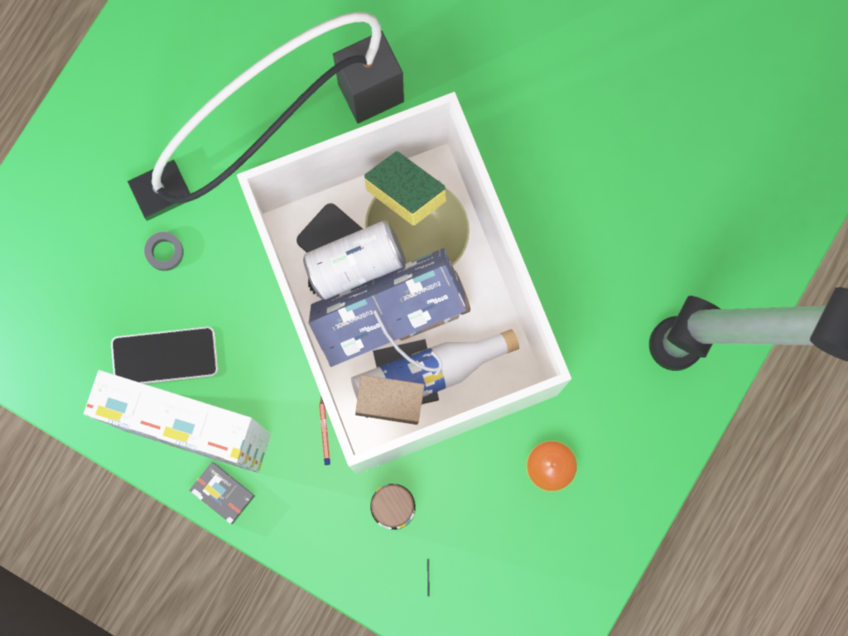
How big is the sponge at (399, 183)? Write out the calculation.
Actual size ≈ 10.1 cm
Endpoints: (376, 166), (434, 209)
Size in the image = √((434 − 376)² + (209 − 166)²) = 72 px
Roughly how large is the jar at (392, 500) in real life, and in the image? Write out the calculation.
Actual size ≈ 6.0 cm
Endpoints: (392, 484), (392, 529)
Size in the image = 529 − 484 = 45 px
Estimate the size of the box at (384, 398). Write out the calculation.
Actual size ≈ 8.2 cm
Endpoints: (358, 395), (420, 404)
Size in the image = √((420 − 358)² + (404 − 395)²) = 63 px
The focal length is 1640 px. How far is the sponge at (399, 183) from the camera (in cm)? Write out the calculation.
Depth = focal length × actual size ÷ size in the image = 1640 × 10.1 ÷ 72 = 230.1 cm
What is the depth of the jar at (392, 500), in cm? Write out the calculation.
Depth = focal length × actual size ÷ size in the image = 1640 × 6.0 ÷ 45 = 218.7 cm
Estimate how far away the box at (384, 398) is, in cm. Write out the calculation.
Depth = focal length × actual size ÷ size in the image = 1640 × 8.2 ÷ 63 = 213.5 cm
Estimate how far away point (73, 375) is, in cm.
228.3
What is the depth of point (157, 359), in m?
2.28
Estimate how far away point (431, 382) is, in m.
2.21
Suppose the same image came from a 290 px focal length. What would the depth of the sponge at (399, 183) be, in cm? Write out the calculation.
Depth = focal length × actual size ÷ size in the image = 290 × 10.1 ÷ 72 = 40.7 cm
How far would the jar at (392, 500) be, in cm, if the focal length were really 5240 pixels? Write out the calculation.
Depth = focal length × actual size ÷ size in the image = 5240 × 6.0 ÷ 45 = 698.7 cm
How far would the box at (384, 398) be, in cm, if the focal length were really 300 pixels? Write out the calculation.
Depth = focal length × actual size ÷ size in the image = 300 × 8.2 ÷ 63 = 39.0 cm
